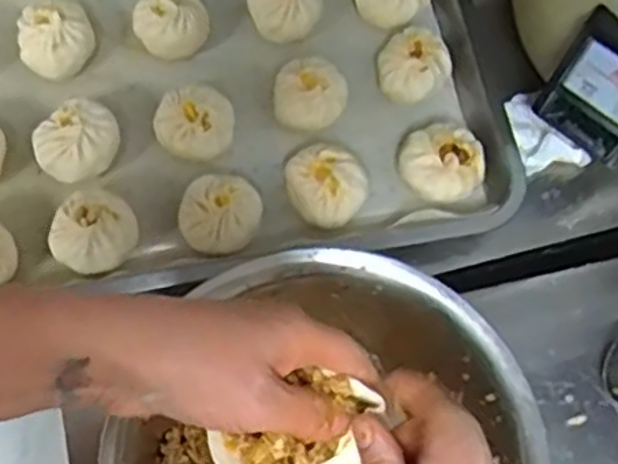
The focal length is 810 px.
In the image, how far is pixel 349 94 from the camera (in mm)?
679

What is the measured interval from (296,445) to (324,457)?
1.5 cm

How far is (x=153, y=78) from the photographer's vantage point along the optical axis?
682 millimetres

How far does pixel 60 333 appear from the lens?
0.33 meters

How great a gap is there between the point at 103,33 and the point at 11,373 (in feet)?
1.47

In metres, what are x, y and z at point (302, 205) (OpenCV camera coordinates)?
(-0.005, -0.020, 0.614)

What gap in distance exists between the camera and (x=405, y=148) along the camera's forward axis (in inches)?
24.78

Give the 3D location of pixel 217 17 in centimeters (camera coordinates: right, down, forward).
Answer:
(-8.2, -19.2, 72.2)

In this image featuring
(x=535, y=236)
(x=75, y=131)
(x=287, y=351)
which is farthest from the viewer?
(x=535, y=236)

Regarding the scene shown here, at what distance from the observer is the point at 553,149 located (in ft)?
2.18

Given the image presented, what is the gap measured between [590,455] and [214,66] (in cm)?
42.4

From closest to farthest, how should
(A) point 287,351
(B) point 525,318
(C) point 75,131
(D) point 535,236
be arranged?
(A) point 287,351 < (C) point 75,131 < (D) point 535,236 < (B) point 525,318

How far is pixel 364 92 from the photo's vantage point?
68.5 centimetres

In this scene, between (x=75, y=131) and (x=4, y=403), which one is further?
(x=75, y=131)

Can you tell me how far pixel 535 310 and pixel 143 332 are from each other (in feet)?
1.70

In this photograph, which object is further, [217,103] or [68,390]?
[217,103]

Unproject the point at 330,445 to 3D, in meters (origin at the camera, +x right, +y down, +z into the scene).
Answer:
(0.011, 0.103, 0.393)

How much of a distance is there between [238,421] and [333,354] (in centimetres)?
6.2

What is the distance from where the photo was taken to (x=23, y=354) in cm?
32.3

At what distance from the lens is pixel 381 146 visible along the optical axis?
0.66 meters

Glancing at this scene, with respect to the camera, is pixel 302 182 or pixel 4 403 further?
pixel 302 182

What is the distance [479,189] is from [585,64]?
0.12m

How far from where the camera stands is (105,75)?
26.80 inches
